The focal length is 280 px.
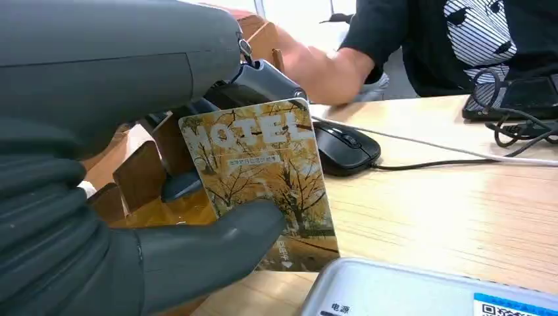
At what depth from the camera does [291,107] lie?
95 millimetres

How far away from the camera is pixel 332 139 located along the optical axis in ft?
0.797

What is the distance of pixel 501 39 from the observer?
0.500 m

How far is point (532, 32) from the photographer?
490mm

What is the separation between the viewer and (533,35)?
49.0 cm

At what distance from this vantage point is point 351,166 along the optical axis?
0.220 m

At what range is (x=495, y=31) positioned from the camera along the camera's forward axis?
1.632 ft
